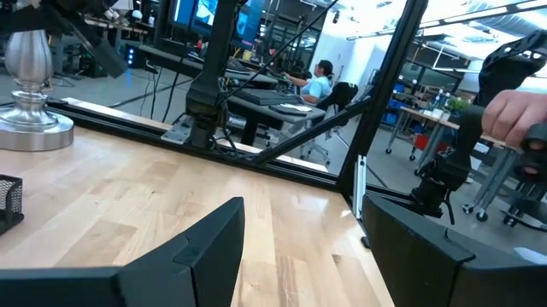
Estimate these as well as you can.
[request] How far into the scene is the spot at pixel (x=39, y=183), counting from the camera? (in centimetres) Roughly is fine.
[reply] 38 centimetres
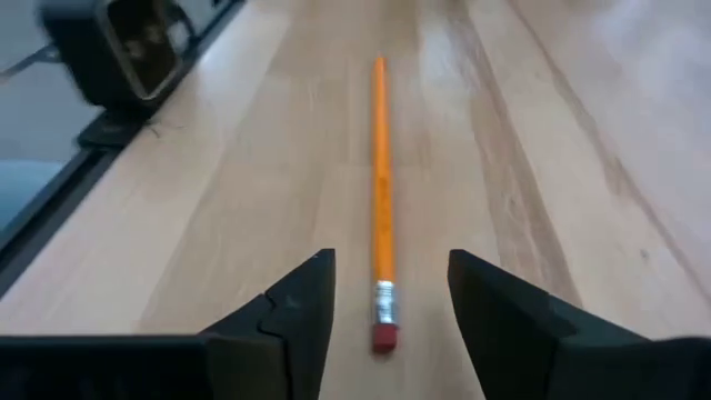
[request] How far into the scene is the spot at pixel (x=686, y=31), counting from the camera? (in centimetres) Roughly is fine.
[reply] 30 centimetres
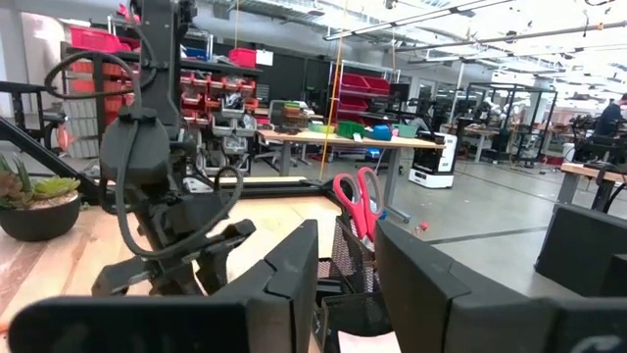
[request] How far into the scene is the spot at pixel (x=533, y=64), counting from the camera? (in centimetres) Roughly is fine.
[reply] 557 centimetres
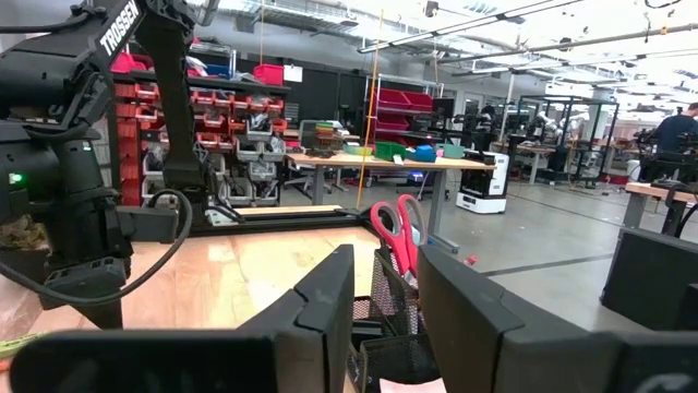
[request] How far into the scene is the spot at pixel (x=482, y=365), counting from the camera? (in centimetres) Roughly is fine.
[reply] 6 centimetres
